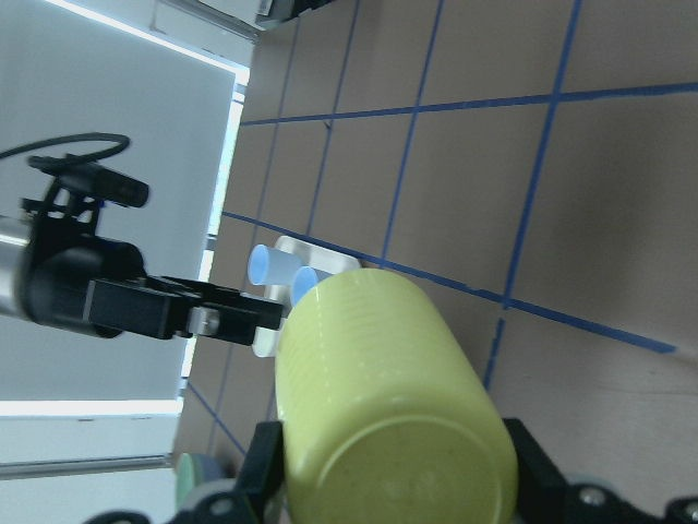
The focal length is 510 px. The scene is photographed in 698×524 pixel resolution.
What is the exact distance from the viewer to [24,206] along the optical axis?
388 mm

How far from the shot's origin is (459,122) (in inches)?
27.38

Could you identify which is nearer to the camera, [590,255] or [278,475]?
[278,475]

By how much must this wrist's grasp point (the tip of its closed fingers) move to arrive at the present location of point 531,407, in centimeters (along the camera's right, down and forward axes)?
(18.4, 10.0, 39.0)

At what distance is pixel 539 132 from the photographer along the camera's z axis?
590mm

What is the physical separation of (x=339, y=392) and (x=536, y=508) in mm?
54

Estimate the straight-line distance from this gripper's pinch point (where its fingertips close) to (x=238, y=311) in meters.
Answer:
0.217

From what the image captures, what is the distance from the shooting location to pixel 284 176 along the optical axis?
43.36 inches

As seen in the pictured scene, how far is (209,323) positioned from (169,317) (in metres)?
0.027

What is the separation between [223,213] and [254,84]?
0.344 meters

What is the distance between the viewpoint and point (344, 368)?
12.8cm

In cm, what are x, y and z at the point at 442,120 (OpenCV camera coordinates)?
(13.0, -20.2, 72.4)

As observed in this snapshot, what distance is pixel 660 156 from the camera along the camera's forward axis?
47.7 cm

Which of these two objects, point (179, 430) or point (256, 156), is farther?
point (179, 430)

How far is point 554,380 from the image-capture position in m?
0.533

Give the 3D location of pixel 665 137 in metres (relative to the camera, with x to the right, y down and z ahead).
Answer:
(0.296, -0.118, 0.476)

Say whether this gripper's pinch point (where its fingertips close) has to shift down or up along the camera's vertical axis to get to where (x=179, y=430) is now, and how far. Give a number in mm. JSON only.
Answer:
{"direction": "down", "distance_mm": 408}

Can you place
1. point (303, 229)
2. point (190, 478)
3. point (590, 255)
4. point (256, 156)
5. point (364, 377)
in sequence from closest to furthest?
1. point (364, 377)
2. point (590, 255)
3. point (303, 229)
4. point (190, 478)
5. point (256, 156)

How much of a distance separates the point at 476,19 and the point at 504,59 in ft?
0.306

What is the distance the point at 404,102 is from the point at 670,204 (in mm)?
444

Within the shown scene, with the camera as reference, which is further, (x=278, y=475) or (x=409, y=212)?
(x=409, y=212)

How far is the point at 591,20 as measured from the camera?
555mm

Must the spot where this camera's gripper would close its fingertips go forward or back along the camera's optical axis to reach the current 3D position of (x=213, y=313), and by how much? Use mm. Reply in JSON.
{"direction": "forward", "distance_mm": 190}

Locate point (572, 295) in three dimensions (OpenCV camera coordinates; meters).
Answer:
(0.231, 0.035, 0.530)

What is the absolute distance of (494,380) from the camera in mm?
594

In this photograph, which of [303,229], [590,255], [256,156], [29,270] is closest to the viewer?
[29,270]

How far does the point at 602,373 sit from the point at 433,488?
1.459 ft
